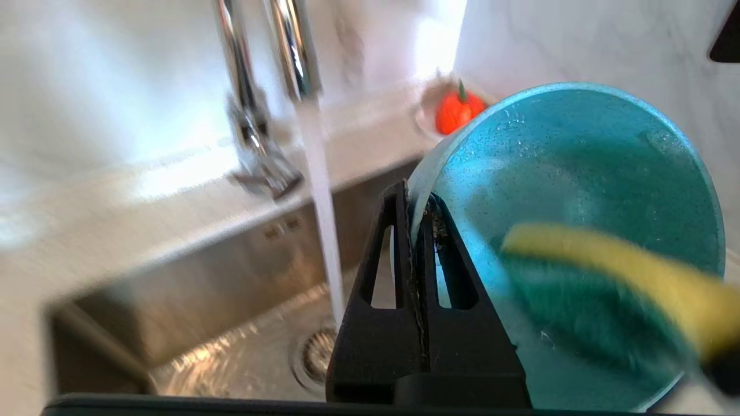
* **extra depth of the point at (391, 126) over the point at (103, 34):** 26 centimetres
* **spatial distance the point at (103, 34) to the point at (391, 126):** 38 centimetres
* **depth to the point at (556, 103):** 14 centimetres
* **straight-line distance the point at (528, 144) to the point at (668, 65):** 35 centimetres
